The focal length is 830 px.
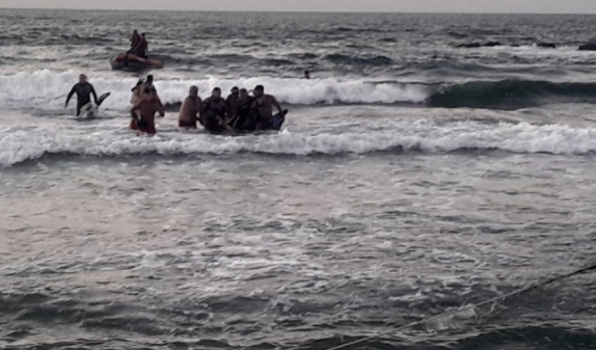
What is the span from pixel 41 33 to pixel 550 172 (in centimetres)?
4419

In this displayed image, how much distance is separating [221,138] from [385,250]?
24.5 ft

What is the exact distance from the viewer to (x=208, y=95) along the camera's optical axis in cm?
2499

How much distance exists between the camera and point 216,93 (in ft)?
55.2

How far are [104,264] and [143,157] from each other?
20.7ft

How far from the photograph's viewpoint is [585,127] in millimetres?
18488

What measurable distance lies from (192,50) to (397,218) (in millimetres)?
32979

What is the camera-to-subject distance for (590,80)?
2843 centimetres

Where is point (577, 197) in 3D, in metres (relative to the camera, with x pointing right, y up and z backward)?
(3.64, -0.30, -10.85)

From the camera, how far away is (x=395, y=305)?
6.74 m

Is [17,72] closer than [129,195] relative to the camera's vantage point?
No

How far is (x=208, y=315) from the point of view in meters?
6.52

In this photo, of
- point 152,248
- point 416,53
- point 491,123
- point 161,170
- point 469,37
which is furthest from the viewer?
point 469,37

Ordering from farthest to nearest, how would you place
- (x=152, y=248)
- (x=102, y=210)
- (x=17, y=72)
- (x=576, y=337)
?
1. (x=17, y=72)
2. (x=102, y=210)
3. (x=152, y=248)
4. (x=576, y=337)

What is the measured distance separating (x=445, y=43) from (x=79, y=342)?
49042mm

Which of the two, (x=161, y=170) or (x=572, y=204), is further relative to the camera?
(x=161, y=170)

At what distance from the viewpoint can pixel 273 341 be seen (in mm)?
5983

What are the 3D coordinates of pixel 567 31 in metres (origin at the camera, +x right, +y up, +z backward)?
(24.13, 12.85, -74.27)

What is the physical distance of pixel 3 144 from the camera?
13.5 meters

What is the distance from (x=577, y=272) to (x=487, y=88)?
1838cm

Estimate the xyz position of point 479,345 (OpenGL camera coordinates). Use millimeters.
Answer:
(1290, -1212, -5950)

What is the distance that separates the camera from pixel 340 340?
6005 millimetres
